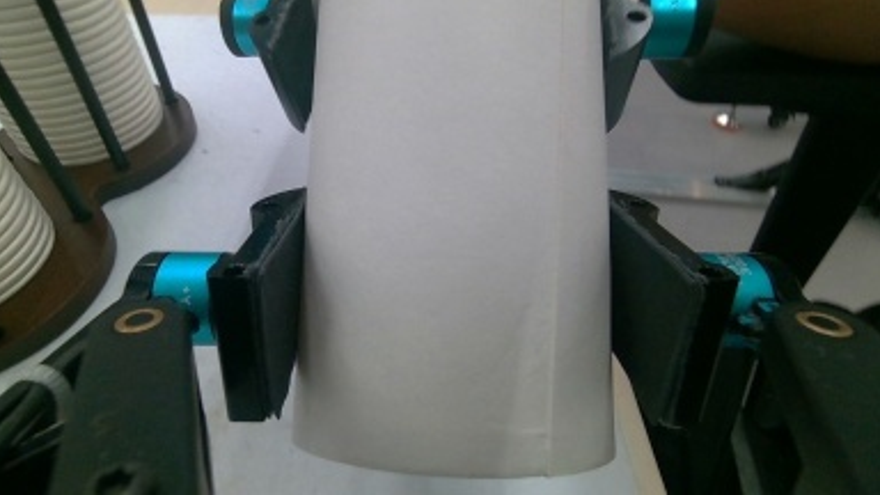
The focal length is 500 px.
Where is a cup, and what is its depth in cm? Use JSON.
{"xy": [457, 221], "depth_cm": 7.9}
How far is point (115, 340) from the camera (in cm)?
6.4
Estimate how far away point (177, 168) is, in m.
0.276
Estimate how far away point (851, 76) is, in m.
0.281
